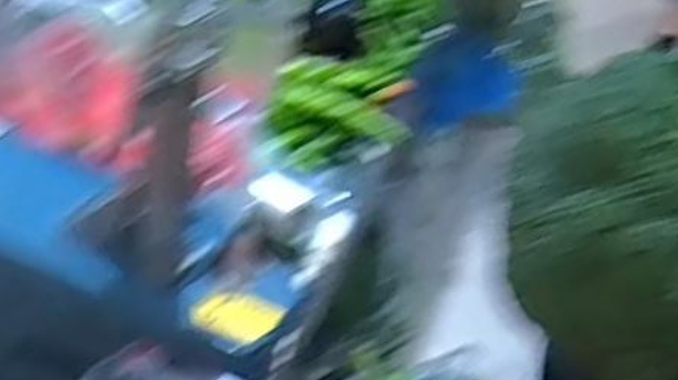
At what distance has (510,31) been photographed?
275.3 cm

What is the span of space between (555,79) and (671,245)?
2604mm

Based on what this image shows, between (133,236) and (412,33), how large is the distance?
95.7 centimetres

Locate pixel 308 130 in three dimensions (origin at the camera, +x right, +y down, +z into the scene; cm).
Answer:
(-3.7, -7.3, 116.1)

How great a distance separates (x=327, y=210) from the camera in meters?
1.035

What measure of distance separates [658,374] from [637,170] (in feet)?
0.279

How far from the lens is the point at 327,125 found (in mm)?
1165

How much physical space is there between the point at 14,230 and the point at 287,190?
525 millimetres

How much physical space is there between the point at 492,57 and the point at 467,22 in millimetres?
166

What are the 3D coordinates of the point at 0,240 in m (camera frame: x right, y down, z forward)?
(-0.189, 0.029, 0.516)

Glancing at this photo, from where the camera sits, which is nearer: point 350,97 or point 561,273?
point 561,273

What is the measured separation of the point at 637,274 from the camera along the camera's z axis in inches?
12.86

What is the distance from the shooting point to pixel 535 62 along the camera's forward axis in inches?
111.19

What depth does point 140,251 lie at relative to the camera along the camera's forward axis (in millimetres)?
500

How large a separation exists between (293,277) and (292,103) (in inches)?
10.89

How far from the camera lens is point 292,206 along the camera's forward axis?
3.334 ft

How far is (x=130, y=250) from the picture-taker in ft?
1.628

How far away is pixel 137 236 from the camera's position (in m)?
0.496

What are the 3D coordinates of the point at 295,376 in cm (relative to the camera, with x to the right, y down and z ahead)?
(-7.8, 33.1, 162.6)
